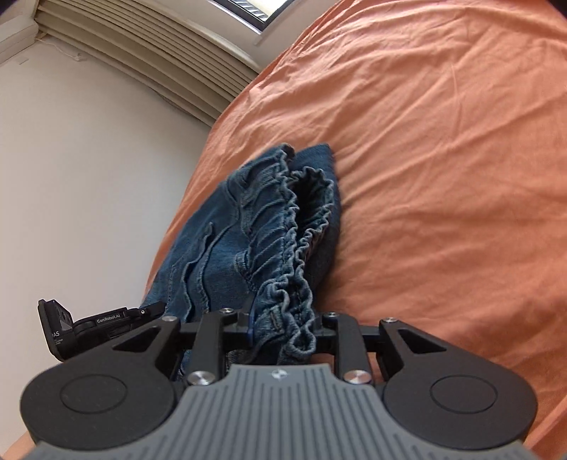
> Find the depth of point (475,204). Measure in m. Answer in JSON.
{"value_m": 0.112}
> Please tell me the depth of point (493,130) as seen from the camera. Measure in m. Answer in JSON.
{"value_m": 0.114}
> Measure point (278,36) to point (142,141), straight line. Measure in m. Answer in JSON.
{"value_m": 0.953}
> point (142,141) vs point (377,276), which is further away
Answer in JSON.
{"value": "point (142,141)"}
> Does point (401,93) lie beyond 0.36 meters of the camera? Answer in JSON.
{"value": false}
